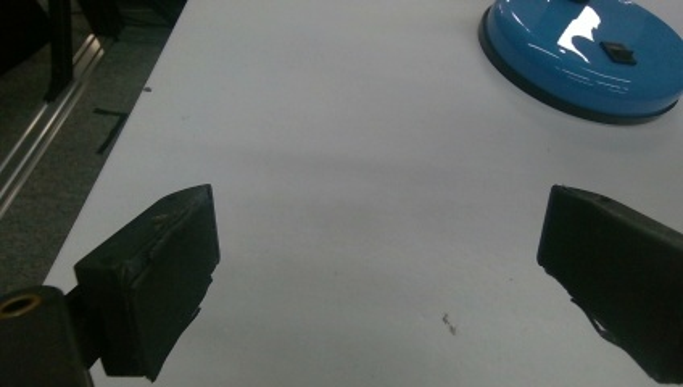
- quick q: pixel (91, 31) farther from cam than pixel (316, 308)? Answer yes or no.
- Yes
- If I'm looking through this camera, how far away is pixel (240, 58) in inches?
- Approx. 8.5 inches
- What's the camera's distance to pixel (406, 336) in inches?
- Approx. 5.3 inches
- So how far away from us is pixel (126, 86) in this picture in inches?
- Approx. 45.9 inches
